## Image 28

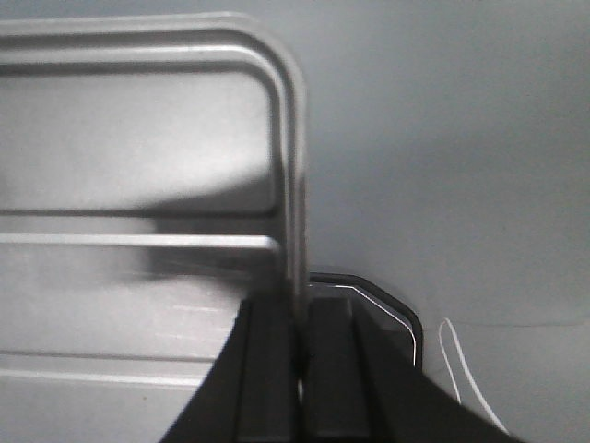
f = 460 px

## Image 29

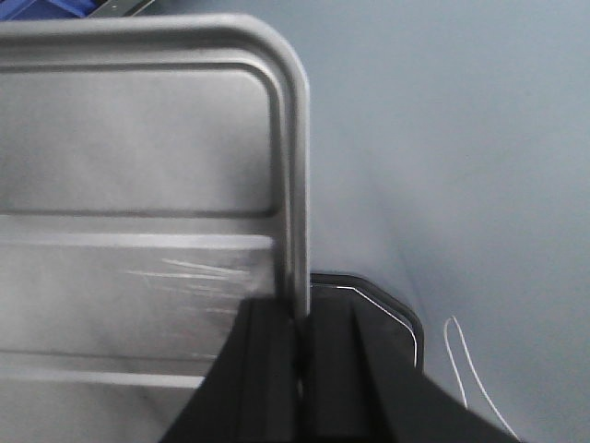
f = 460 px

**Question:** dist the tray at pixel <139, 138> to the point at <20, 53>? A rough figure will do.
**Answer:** 32 mm

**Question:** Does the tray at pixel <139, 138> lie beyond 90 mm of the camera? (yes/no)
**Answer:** yes

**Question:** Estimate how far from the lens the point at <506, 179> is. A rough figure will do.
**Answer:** 897 mm

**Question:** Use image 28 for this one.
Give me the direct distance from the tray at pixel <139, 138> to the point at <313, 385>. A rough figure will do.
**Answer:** 86 mm

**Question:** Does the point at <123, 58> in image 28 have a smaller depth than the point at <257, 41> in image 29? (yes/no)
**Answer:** no

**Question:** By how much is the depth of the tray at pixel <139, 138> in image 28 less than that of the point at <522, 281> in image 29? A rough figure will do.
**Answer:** 788 mm

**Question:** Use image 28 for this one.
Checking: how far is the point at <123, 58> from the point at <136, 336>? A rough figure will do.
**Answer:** 87 mm

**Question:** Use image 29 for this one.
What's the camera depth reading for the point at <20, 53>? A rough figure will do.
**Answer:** 108 mm

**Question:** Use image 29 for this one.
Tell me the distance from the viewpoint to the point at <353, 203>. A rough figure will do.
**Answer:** 1029 mm

